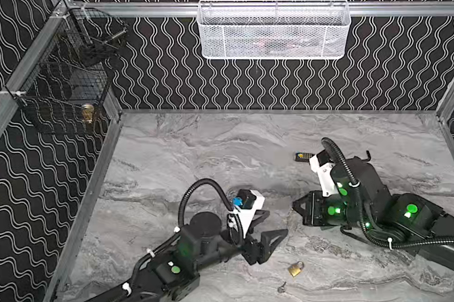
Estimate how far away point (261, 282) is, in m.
0.858
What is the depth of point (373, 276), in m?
0.866
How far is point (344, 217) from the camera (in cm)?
60.9
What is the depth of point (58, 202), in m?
0.926
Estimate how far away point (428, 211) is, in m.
0.519
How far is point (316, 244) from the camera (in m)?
0.920
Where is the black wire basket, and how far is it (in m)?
(65, 81), 0.954 m
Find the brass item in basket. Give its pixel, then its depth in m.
(87, 108), 0.828 m
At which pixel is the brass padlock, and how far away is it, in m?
(295, 269), 0.868 m
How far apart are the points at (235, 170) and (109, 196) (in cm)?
37.6
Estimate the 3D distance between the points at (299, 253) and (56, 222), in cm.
65.4
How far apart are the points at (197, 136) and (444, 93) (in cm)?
86.8
